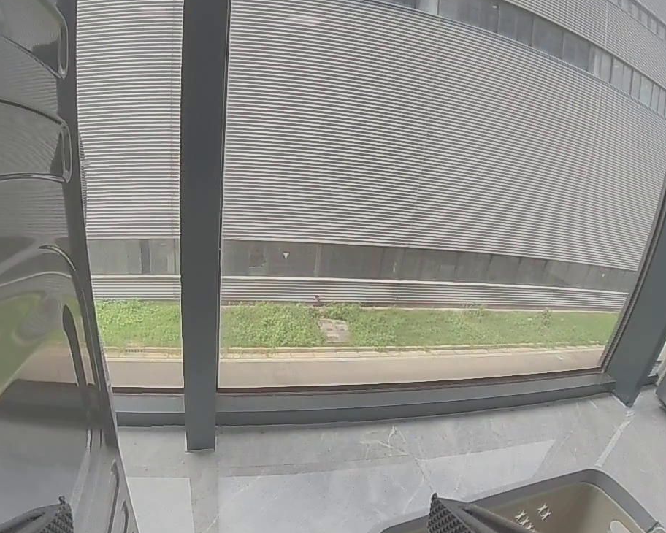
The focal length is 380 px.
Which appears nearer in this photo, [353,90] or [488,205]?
[353,90]

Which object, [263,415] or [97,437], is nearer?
[97,437]

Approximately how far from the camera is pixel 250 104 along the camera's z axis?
0.705m

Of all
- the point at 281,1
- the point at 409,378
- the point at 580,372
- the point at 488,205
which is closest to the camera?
the point at 281,1

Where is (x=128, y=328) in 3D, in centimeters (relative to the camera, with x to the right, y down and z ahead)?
(-44.7, 13.1, 75.2)

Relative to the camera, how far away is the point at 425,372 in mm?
1075

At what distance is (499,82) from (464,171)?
22.4cm

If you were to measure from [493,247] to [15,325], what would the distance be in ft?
3.343

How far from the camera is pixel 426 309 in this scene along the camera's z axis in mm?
996

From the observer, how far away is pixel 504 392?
110.8 cm

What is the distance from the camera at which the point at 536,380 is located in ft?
3.958

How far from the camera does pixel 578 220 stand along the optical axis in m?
1.056

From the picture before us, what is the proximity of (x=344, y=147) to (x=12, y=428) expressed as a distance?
74.7 cm

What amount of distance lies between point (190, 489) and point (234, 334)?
0.363 meters

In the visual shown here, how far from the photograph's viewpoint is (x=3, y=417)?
15.0 cm

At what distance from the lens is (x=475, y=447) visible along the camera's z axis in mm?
920

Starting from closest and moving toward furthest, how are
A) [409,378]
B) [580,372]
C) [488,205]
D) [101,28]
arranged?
1. [101,28]
2. [488,205]
3. [409,378]
4. [580,372]

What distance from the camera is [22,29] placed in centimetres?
16.6

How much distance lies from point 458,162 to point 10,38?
0.866 m

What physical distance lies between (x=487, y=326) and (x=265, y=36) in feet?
3.024

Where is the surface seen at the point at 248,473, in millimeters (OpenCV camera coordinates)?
(-164, 437, 717)

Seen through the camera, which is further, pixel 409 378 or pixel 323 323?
pixel 409 378

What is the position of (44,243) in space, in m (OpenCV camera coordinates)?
(-0.201, -0.022, 0.221)
